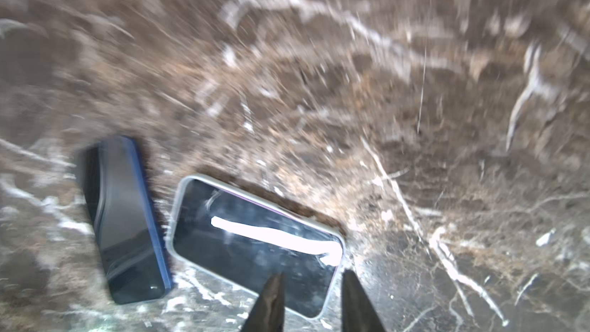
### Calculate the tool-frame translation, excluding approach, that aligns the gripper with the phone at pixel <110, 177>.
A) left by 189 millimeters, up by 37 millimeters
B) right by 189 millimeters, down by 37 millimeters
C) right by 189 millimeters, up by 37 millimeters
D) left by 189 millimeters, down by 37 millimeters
D

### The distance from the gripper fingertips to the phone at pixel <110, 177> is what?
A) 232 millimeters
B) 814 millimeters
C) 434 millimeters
A

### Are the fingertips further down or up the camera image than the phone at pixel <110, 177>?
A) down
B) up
A

